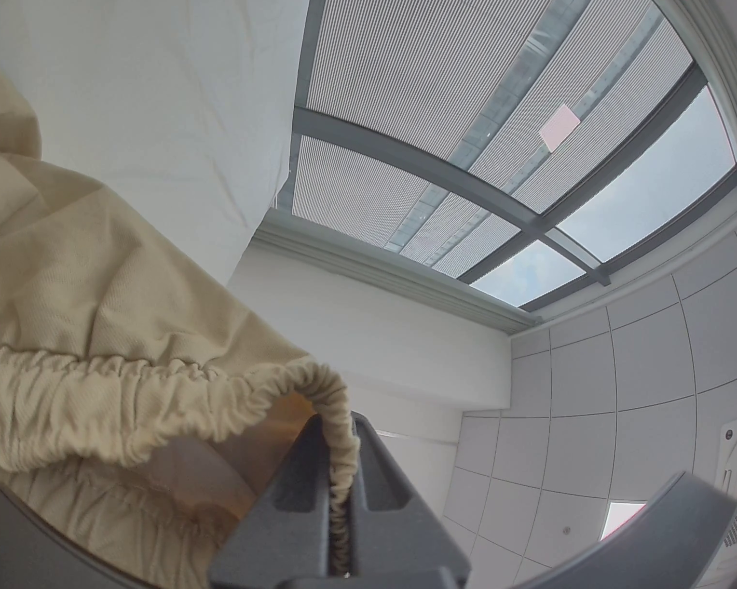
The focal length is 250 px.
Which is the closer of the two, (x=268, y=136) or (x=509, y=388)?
(x=268, y=136)

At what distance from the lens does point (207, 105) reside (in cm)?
39.2

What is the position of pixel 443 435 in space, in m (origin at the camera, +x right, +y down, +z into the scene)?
(0.883, 1.578, 2.601)

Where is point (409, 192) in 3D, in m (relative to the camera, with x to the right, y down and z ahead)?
(0.255, -0.601, 1.422)

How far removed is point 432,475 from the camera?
7.959 feet

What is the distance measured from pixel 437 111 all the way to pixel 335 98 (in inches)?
19.73

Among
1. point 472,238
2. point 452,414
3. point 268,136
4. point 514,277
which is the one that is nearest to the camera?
point 268,136

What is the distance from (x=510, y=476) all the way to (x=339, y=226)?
267.0 centimetres

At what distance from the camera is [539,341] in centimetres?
216.9

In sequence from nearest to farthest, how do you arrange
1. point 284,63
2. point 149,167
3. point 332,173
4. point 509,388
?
point 149,167, point 284,63, point 332,173, point 509,388

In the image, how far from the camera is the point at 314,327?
6.154 ft

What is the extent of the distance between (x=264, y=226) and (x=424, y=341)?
1.586m

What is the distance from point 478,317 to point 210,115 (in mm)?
2443

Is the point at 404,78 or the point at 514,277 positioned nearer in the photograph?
the point at 404,78

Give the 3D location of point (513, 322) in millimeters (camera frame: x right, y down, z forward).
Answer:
(1402, 271, 2271)

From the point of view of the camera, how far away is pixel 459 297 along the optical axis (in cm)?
206.4

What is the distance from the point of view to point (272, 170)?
1028 mm

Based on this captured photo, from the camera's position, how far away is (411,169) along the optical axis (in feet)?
4.043

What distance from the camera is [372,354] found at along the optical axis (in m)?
1.957

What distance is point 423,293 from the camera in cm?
210.5

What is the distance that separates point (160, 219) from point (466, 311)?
2286 mm

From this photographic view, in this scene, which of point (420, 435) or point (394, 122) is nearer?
point (394, 122)

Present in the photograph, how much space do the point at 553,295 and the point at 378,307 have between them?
162.7cm
